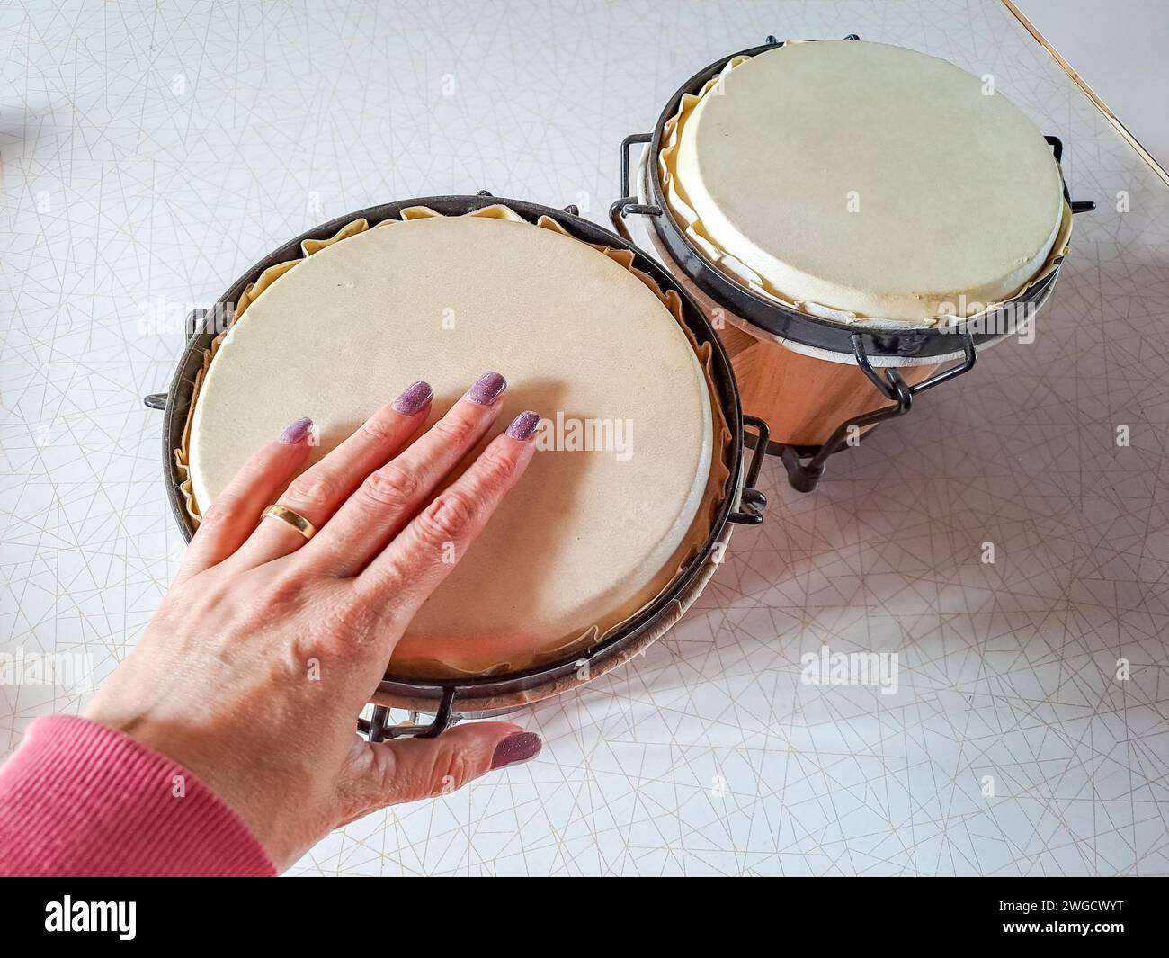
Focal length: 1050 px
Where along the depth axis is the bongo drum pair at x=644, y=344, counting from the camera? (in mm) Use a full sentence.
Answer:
The range from the camera to the bongo drum pair at x=644, y=344 is 376 millimeters.
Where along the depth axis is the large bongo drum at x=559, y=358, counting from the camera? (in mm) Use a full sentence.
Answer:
The range from the camera to the large bongo drum at x=559, y=358 is 371 millimeters.
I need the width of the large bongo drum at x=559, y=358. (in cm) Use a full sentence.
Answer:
To fit around the large bongo drum at x=559, y=358, the fingers should spread 19.3 centimeters.
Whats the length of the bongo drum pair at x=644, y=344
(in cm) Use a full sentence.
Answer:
The estimated length of the bongo drum pair at x=644, y=344 is 35.4 centimeters.
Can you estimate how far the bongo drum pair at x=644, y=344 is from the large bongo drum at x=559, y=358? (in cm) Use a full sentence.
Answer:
The distance of the large bongo drum at x=559, y=358 from the bongo drum pair at x=644, y=344 is about 3.1 centimeters.
